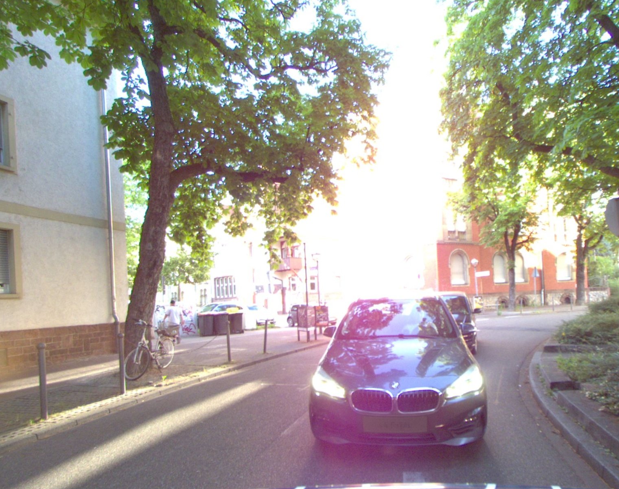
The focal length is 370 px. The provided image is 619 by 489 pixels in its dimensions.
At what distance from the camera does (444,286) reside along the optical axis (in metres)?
25.5

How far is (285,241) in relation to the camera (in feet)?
43.8

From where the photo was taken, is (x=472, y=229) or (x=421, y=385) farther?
(x=472, y=229)

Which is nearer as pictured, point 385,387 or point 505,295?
point 385,387

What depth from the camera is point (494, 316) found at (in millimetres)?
21419

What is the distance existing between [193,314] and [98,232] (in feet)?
25.3

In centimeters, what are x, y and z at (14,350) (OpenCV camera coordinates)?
(-681, 258, 968)

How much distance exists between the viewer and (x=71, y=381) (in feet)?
28.9

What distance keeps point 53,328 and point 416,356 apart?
10.3 metres

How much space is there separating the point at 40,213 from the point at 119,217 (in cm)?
206

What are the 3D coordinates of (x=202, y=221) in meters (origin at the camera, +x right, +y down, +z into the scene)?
(-3.28, -0.66, 12.91)

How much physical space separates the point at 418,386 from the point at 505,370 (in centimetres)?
511

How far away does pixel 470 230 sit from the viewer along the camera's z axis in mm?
27075

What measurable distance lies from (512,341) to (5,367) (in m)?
13.5

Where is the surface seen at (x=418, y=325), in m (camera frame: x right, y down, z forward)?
(1.54, 1.11, 4.86)

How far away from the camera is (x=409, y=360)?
141 inches

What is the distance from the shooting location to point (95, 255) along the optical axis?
38.8ft

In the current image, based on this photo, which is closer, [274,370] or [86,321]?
[274,370]

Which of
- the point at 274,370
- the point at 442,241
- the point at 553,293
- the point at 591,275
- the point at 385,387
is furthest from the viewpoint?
the point at 591,275

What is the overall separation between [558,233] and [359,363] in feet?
109

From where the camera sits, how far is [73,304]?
11064 millimetres

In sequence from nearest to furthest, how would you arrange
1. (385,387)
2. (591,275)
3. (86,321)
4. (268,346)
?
(385,387) < (86,321) < (268,346) < (591,275)

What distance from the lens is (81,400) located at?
6.94m
